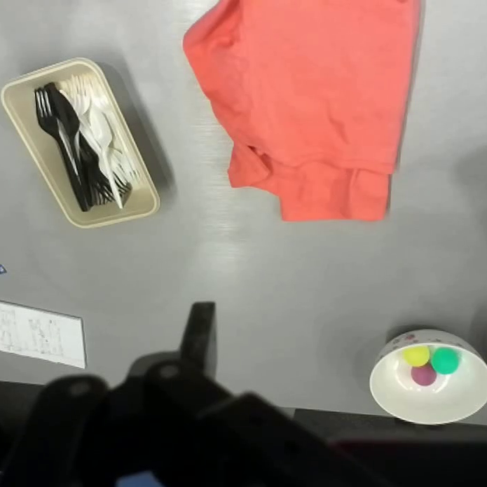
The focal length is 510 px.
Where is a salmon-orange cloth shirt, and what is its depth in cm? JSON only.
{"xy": [302, 62], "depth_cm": 57.1}
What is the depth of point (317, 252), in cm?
76.1
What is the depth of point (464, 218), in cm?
69.2
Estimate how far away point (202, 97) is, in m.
0.658
